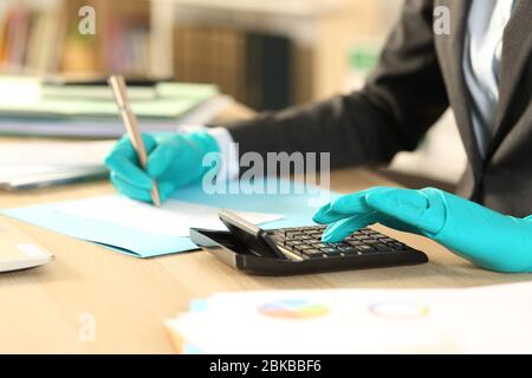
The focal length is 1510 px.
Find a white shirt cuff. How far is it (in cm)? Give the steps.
Pixel: (226, 152)
Edge pixels: (219, 128), (232, 178)
Size in the image = √((232 − 219)² + (178 − 128)²) = 52 px
Physical size ≈ 5.8 cm
Depth = focal length × physical size ÷ size in the image = 1510 × 5.8 ÷ 52 = 168.4 cm
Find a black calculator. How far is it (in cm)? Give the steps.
Pixel: (299, 248)
Edge pixels: (193, 241), (427, 258)
Size in the image = √((427 − 193)² + (258 − 241)²) = 235 px
Physical size ≈ 20.5 cm
Depth = focal length × physical size ÷ size in the image = 1510 × 20.5 ÷ 235 = 131.7 cm
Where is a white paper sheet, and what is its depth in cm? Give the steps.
Pixel: (154, 215)
Edge pixels: (57, 210), (281, 217)
Size in the image = √((281 − 57)² + (217 − 210)²) = 224 px
Physical size ≈ 22.2 cm
Depth = focal length × physical size ÷ size in the image = 1510 × 22.2 ÷ 224 = 149.7 cm
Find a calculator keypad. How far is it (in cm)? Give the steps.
Pixel: (342, 248)
Edge pixels: (274, 240), (408, 248)
Size in the image = √((408 − 274)² + (248 − 240)²) = 134 px
Physical size ≈ 11.8 cm
Depth = focal length × physical size ÷ size in the image = 1510 × 11.8 ÷ 134 = 133.0 cm
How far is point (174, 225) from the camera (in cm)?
144.7
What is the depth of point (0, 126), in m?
1.886
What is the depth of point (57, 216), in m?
1.480
